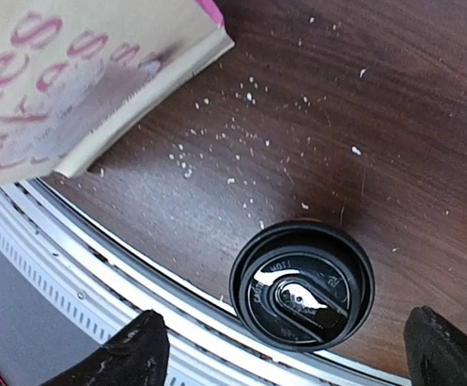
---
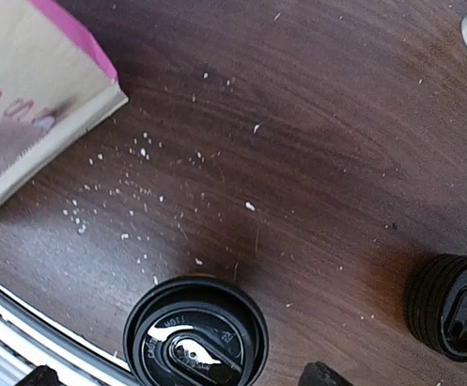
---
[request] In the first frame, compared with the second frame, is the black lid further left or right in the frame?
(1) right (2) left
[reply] (1)
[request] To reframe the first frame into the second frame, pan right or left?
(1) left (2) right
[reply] (2)
